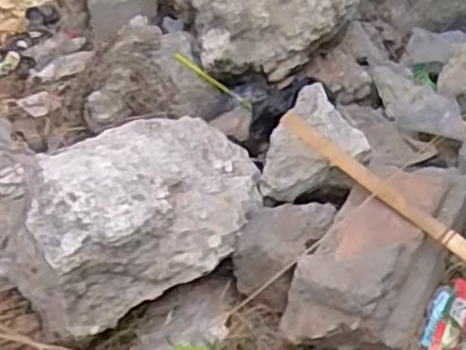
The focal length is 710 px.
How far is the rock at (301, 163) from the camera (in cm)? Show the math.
Endpoints: (328, 96), (262, 195)
Real size ~ 18.7 cm
Apparent size = sqrt((328 - 262)**2 + (195 - 96)**2) = 119 px
Depth = focal length * real size / apparent size = 710 * 18.7 / 119 = 111.6 cm
